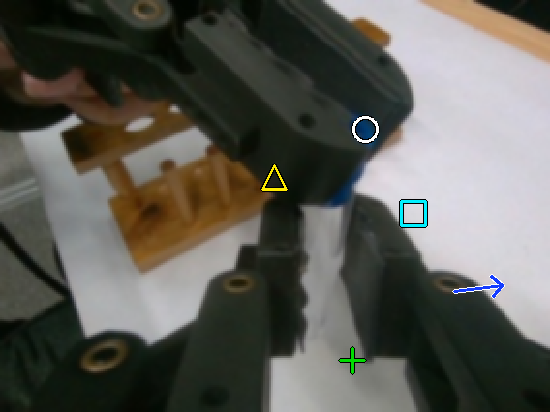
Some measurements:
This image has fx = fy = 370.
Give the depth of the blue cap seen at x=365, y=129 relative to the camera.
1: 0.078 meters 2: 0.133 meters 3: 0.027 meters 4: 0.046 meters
1
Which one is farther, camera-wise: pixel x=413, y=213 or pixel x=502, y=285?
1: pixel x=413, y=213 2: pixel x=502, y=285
1
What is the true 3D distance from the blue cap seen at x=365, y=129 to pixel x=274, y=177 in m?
0.022 meters
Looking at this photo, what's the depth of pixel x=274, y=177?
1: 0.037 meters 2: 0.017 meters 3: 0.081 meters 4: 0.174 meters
3
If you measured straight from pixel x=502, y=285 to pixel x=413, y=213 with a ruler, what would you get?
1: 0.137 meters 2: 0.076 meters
2
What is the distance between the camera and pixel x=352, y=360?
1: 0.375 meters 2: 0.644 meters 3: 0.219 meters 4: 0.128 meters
3
